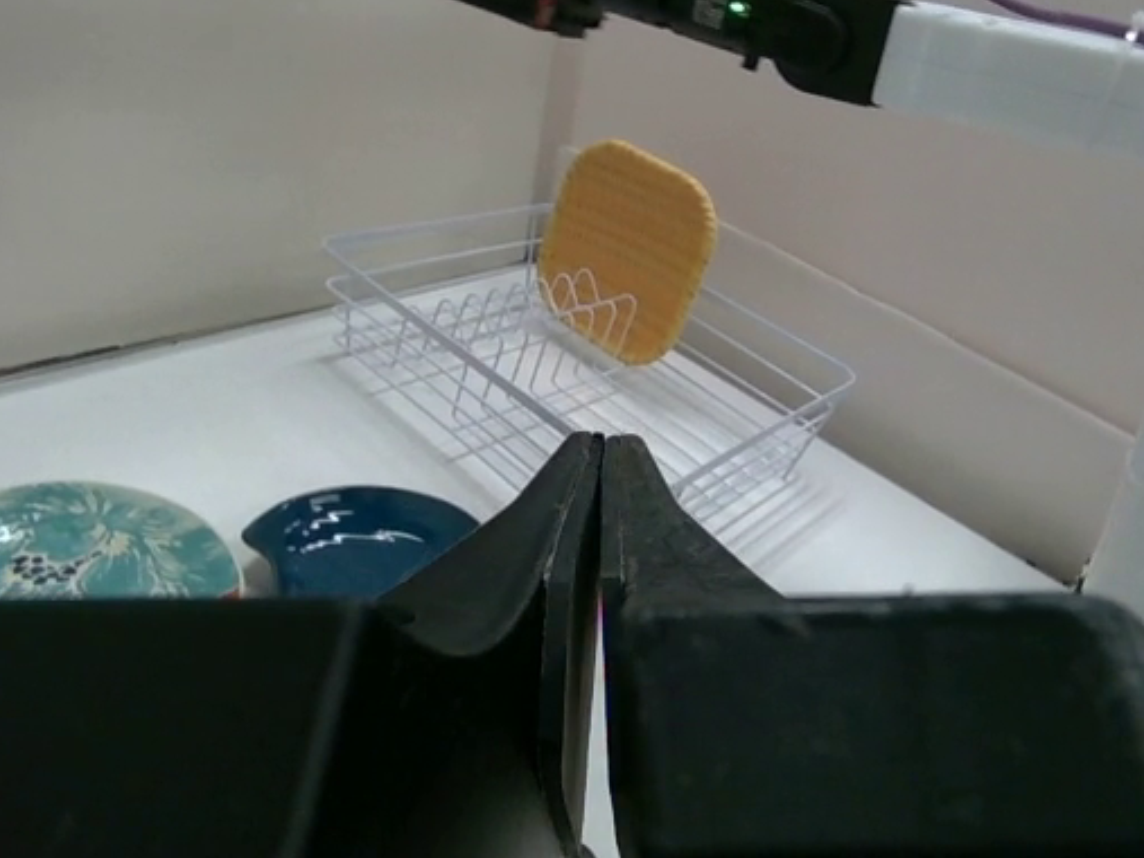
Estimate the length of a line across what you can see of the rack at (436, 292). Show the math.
Physical size ≈ 52.0 cm
Opposite edges: (337, 277), (803, 448)
Apparent size = √((803 - 337)² + (448 - 277)²) = 496 px
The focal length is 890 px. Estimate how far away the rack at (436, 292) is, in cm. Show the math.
Depth = focal length · physical size / apparent size = 890 · 52.0 / 496 = 93.3 cm
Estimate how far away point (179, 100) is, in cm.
72.0
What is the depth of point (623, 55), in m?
1.01
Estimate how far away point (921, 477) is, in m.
0.92
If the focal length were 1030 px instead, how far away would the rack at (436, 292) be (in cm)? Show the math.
Depth = focal length · physical size / apparent size = 1030 · 52.0 / 496 = 108.0 cm
